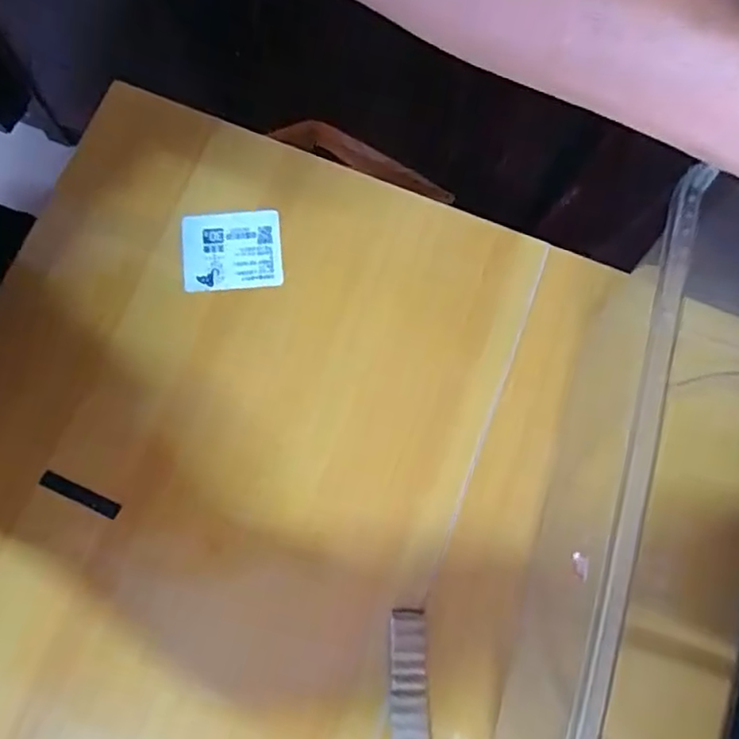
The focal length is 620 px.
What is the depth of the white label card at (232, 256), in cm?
38.0
